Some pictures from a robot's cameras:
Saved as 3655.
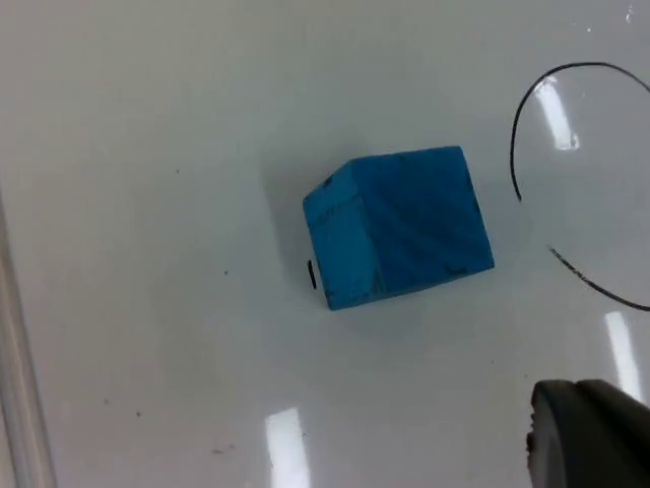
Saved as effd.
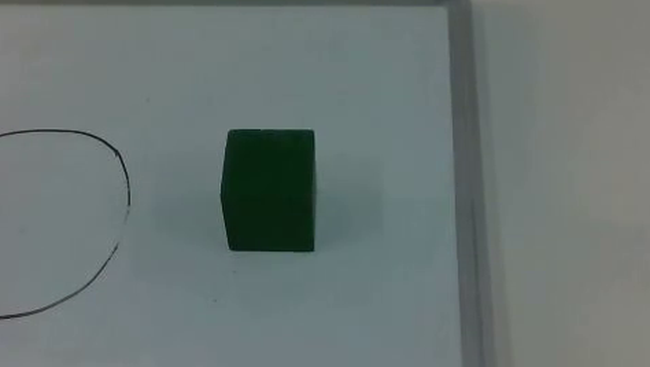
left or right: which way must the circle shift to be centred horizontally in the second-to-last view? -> left
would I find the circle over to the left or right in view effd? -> left
